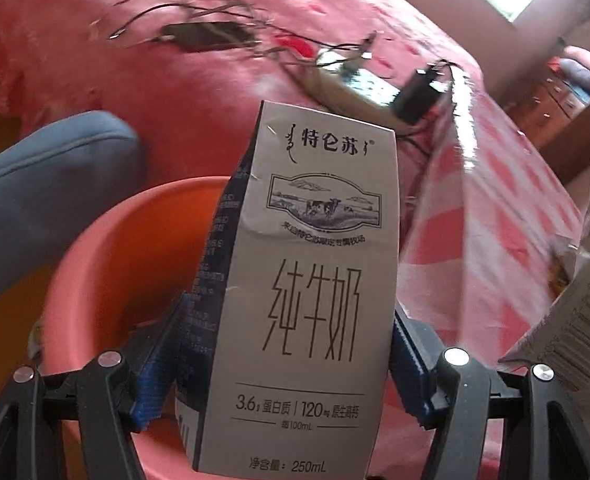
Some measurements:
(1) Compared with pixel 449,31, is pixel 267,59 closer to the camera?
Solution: Yes
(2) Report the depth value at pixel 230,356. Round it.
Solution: Approximately 3 inches
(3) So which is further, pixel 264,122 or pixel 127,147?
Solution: Pixel 127,147
